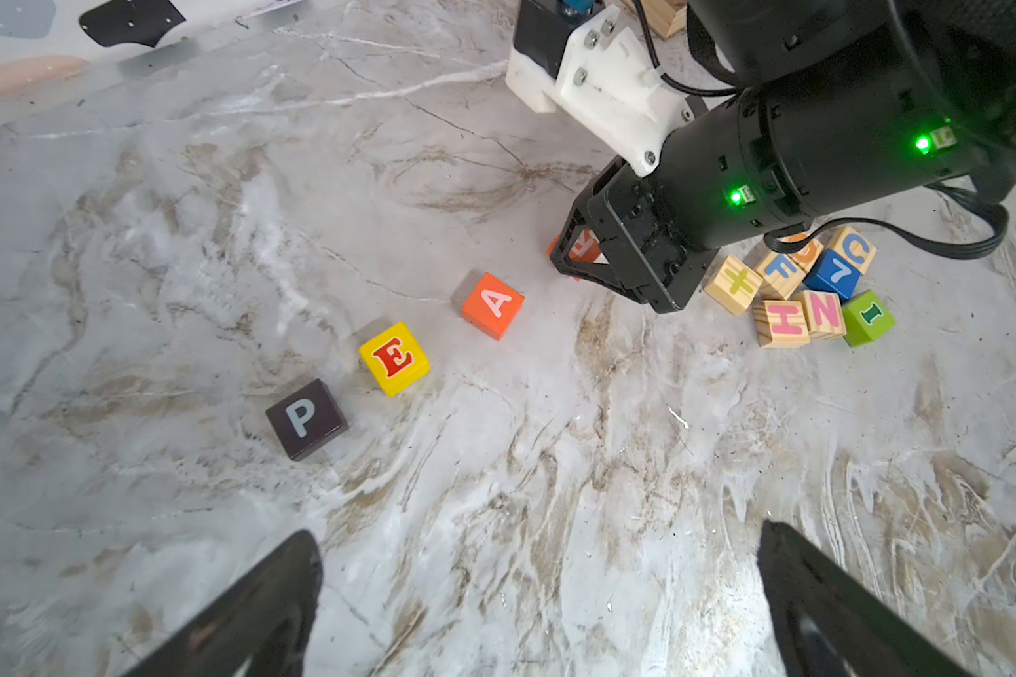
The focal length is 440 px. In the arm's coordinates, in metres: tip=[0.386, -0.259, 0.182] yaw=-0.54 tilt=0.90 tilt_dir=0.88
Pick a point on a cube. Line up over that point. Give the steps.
Cube: pixel (867, 318)
Spot straight below the gripper: (490, 527)
Gap right in the image: about 0.265 m
Gap up in the image: about 0.125 m
Image right, in the arm's axes = (cos(yaw), sin(yaw)) = (cos(-0.54), sin(-0.54)) = (0.858, -0.514)
Image up, in the arm's axes = (-sin(yaw), cos(yaw)) = (0.514, 0.858)
Move = gap right * image right + gap up * image up = 0.265 * (0.858, -0.514) + 0.125 * (0.514, 0.858) = (0.292, -0.029) m
New position = tip + move = (0.386, -0.259) + (0.292, -0.029) = (0.678, -0.288) m
Length of the move = sqrt(0.292^2 + (-0.029)^2) = 0.293 m
Lined up before the move (within 0.02 m)? 0.293 >= 0.02, so no
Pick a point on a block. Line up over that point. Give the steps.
Block: pixel (395, 359)
Spot straight below the gripper: (490, 527)
Gap right in the image: about -0.058 m
Gap up in the image: about 0.081 m
Image right, in the arm's axes = (cos(yaw), sin(yaw)) = (cos(-0.54), sin(-0.54)) = (0.858, -0.514)
Image up, in the arm's axes = (-sin(yaw), cos(yaw)) = (0.514, 0.858)
Move = gap right * image right + gap up * image up = -0.058 * (0.858, -0.514) + 0.081 * (0.514, 0.858) = (-0.008, 0.099) m
New position = tip + move = (0.386, -0.259) + (-0.008, 0.099) = (0.378, -0.160) m
Length of the move = sqrt((-0.008)^2 + 0.099^2) = 0.099 m
Lined up before the move (within 0.02 m)? 0.099 >= 0.02, so no
